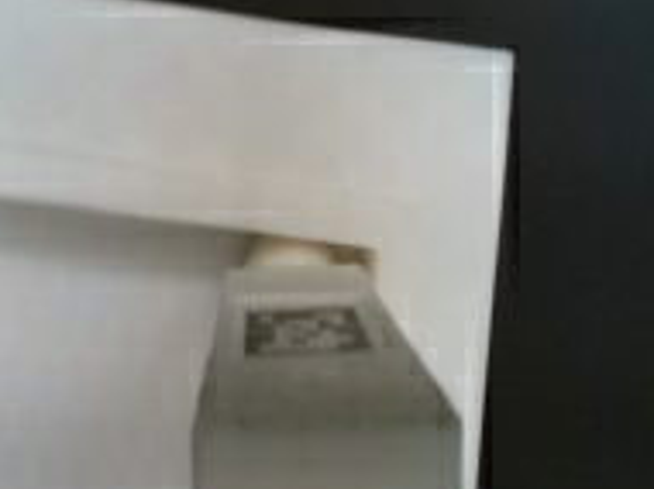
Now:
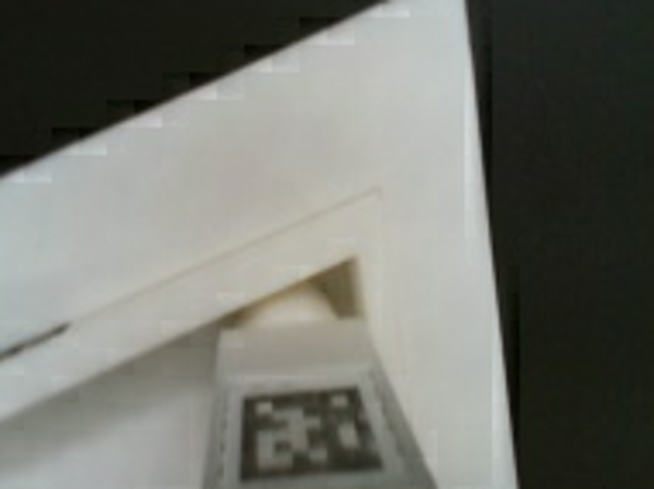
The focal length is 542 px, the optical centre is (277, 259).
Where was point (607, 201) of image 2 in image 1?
[575, 359]
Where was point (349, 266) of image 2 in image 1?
[366, 254]
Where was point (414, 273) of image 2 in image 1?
[421, 301]
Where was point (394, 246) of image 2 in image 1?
[411, 266]
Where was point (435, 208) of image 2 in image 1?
[452, 260]
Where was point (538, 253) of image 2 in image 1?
[511, 360]
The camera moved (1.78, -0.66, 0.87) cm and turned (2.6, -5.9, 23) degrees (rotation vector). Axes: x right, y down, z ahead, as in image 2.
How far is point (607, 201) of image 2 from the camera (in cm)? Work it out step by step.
In image 1: (575, 359)
Lens distortion: small, but non-square pixels can throw off triangulation
Depth ≈ 13.7 cm
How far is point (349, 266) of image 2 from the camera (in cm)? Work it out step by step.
In image 1: (366, 254)
Lens distortion: small
Without the rotation = (366, 254) rotated by (-2.6, 5.9, -23) degrees = (419, 232)
Disparity in x = 419 - 349 = 70 px
Pixels from centre = 419 - 277 = 142 px
Depth = (focal length × move right - pixels from centre × move ahead) / disparity = (542 × 1.78 - 142 × 0.87) / 70 = (964.76 - 123.54) / 70 = 841.22 / 70 = 12.0 cm
